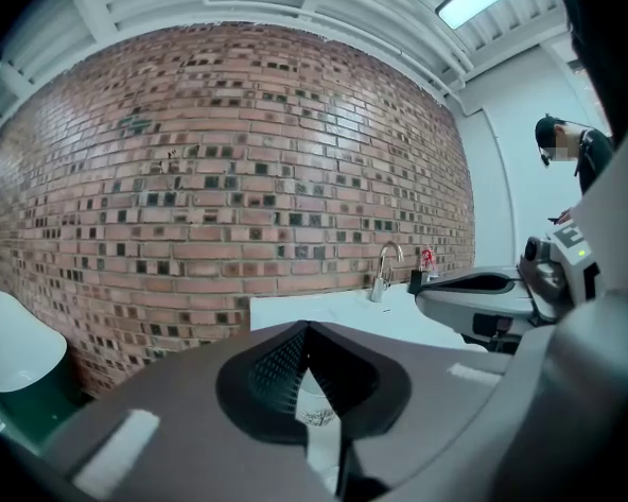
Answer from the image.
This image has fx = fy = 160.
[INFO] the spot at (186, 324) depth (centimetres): 46.2
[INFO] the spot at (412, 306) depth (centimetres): 63.7
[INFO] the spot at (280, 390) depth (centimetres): 7.1
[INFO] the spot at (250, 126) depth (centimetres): 49.4
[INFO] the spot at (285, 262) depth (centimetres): 57.8
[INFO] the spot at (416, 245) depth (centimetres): 82.3
